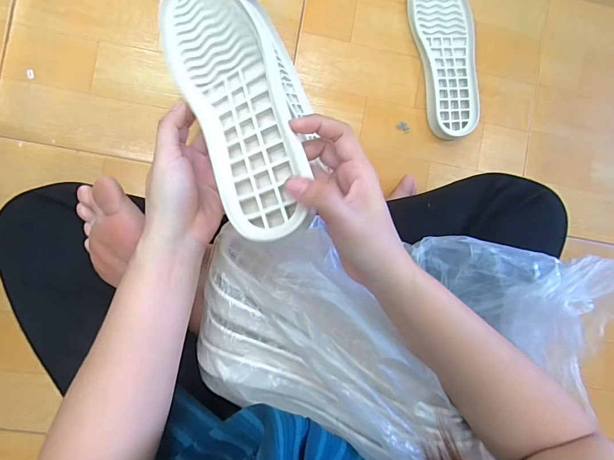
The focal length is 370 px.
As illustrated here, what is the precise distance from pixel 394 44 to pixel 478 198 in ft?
0.98

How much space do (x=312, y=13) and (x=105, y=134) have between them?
361mm

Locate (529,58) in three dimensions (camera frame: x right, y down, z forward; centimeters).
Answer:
(36.6, -28.6, 61.6)

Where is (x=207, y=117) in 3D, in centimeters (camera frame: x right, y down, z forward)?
(-9.0, -10.0, 31.7)

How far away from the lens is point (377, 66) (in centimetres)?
56.7

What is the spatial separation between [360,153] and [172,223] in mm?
160

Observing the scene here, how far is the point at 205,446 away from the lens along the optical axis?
31.2 cm

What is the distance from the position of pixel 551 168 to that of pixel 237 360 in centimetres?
60.4

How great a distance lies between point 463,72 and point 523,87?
11.7 centimetres

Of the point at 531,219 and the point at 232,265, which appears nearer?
the point at 232,265

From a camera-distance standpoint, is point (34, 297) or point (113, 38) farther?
point (113, 38)

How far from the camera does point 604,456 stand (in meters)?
0.30

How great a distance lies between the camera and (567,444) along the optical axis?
31.2 cm

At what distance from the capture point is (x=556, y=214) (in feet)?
1.38

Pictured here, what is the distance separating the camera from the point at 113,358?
0.27 metres

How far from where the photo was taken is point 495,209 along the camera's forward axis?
40.0 centimetres

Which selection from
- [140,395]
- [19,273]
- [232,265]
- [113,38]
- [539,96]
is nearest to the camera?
[140,395]

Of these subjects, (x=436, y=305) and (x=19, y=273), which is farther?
(x=19, y=273)

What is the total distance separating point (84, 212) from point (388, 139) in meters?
0.43

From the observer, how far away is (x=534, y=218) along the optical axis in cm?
41.0

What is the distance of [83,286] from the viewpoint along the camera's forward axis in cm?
40.4

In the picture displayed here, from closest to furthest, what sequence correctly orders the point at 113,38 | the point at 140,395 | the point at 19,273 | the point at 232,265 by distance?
the point at 140,395, the point at 232,265, the point at 19,273, the point at 113,38

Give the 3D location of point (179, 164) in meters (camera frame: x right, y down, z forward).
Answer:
(-0.105, -0.055, 0.294)
